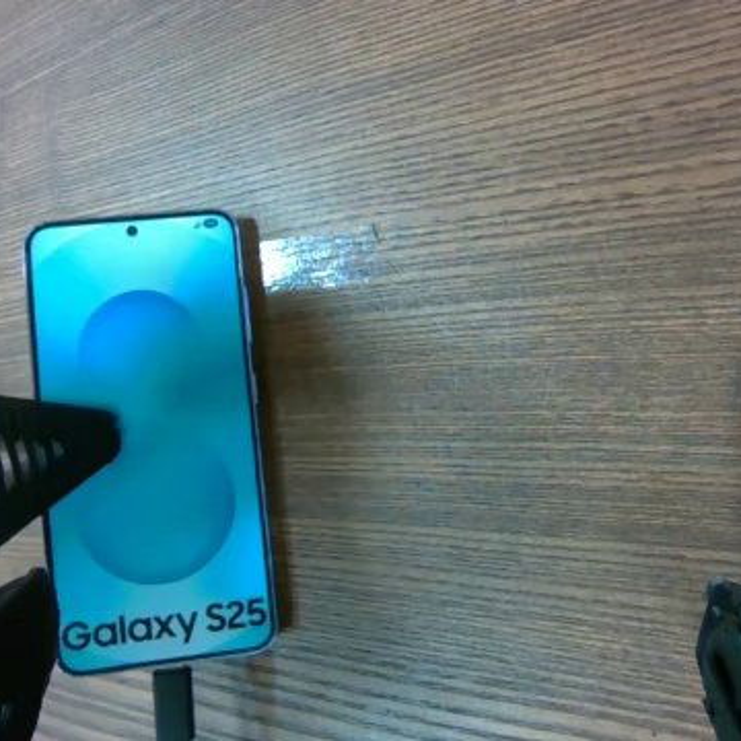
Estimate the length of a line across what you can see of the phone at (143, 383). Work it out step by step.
Actual size ≈ 13.9 cm
Edges: (129, 218), (167, 661)
Size in the image = √((167 - 129)² + (661 - 218)²) = 445 px
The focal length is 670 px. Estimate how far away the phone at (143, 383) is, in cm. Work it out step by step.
Distance from the camera = focal length × actual size / size in the image = 670 × 13.9 / 445 = 20.9 cm
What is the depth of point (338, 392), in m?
0.210
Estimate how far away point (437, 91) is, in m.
0.197
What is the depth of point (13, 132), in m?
0.291
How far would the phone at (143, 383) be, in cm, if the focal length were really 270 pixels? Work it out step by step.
Distance from the camera = focal length × actual size / size in the image = 270 × 13.9 / 445 = 8.4 cm
